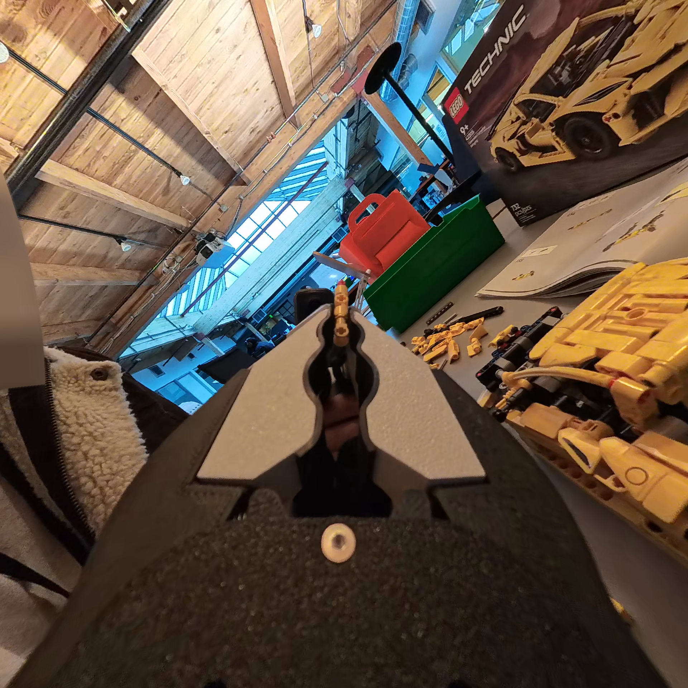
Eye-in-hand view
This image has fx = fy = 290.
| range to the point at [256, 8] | 2881 millimeters |
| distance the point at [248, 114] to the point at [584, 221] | 5040 millimeters |
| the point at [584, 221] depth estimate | 363 millimeters |
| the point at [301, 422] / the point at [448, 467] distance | 38 millimeters |
